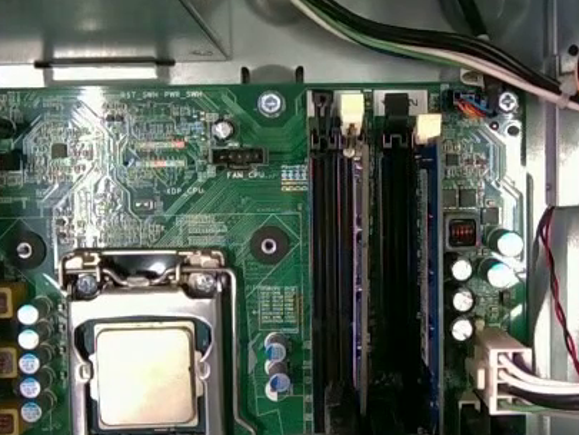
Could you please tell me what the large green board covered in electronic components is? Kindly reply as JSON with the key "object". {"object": "motherboard"}
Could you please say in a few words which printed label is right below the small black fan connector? The "FAN CPU" label
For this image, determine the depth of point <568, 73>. 16.6 cm.
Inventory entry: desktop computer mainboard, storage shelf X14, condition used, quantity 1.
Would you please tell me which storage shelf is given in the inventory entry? Shelf X14
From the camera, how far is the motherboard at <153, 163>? 17.6 cm.
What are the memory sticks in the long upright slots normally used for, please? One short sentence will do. They temporarily hold data that the computer is working on.
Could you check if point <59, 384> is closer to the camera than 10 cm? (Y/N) N.
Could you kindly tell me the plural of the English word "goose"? Geese
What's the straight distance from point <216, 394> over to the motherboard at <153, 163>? 7.3 cm.
